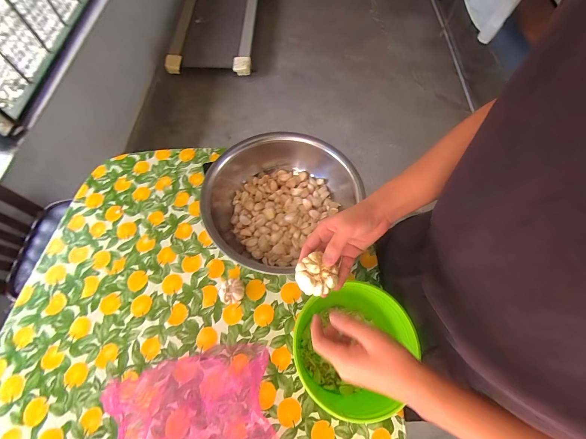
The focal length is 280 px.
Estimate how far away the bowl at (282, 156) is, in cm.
70.8
